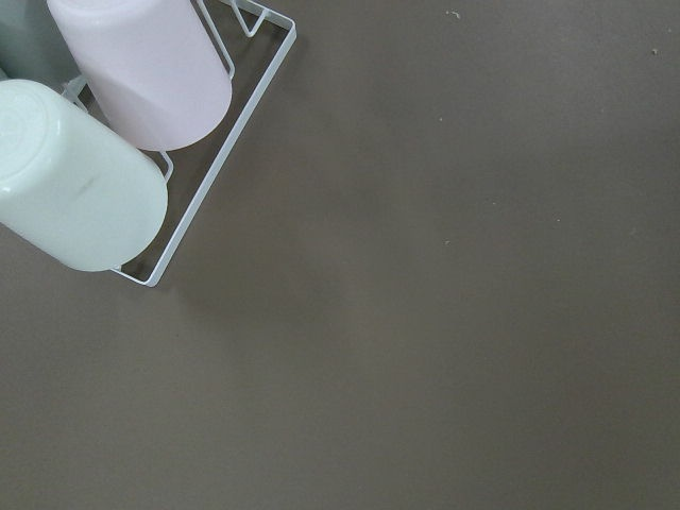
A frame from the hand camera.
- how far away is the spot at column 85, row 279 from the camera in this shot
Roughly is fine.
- 14 inches.
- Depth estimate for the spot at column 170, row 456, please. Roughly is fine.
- About 13 inches.
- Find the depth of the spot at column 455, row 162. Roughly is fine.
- I'd estimate 15 inches.
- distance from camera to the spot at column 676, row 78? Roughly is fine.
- That's 15 inches.
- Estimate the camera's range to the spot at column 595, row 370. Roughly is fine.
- Its depth is about 14 inches.
